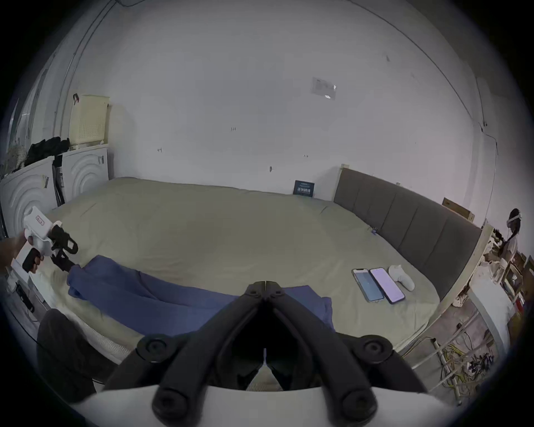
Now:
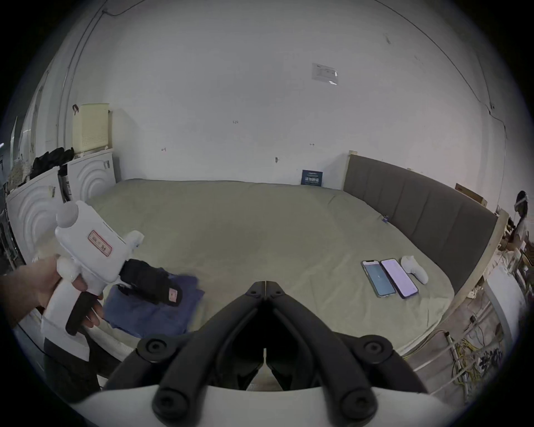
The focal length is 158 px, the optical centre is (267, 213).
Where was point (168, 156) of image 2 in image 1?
[163, 157]
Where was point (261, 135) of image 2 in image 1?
[257, 144]
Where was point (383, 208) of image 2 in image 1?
[372, 221]
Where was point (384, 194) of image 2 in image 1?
[374, 207]
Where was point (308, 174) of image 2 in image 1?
[300, 184]
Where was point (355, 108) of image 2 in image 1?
[350, 123]
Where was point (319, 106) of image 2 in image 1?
[316, 119]
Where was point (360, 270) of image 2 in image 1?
[351, 278]
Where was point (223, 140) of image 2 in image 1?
[220, 145]
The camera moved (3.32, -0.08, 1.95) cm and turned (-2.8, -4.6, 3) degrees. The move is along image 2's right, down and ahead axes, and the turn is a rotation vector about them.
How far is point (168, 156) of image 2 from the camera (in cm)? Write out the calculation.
In image 1: (163, 157)
Lens distortion: too large to triangulate
Estimated depth ≈ 113.2 cm
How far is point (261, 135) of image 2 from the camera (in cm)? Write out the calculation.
In image 1: (257, 144)
Lens distortion: too large to triangulate
Estimated depth ≈ 111.4 cm
